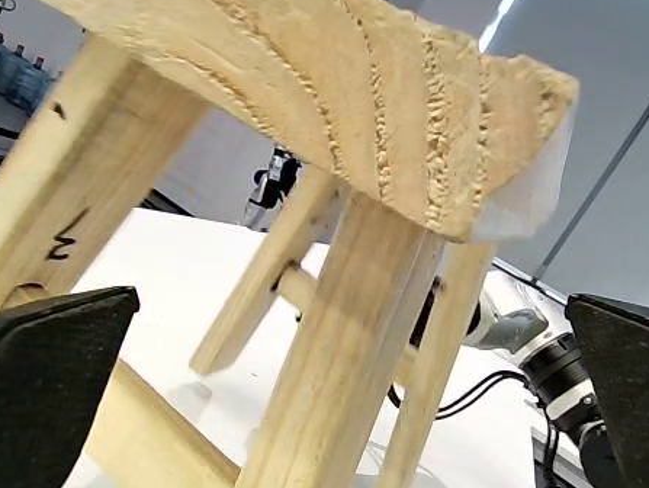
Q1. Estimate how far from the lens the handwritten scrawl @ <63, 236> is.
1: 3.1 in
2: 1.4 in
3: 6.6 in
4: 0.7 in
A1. 3

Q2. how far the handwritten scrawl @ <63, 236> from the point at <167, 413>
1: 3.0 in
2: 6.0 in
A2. 1

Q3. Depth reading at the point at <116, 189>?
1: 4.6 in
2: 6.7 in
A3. 2

